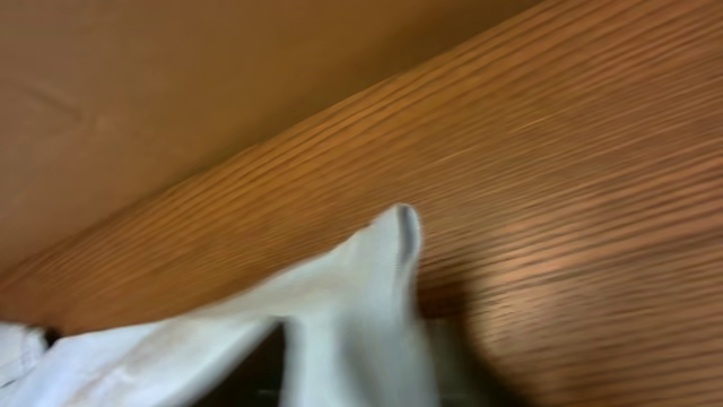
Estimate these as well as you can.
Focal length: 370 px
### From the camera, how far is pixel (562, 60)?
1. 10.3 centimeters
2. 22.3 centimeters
2. 22.3 centimeters

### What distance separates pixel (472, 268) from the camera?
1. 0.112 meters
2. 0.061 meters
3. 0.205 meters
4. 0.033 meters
3. 0.205 meters

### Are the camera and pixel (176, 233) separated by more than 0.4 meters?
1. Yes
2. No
2. No

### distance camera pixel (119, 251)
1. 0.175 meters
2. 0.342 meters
2. 0.342 meters

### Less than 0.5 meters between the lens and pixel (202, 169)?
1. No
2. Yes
2. Yes

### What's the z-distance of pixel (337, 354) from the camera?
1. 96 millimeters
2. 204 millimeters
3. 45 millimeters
2. 204 millimeters

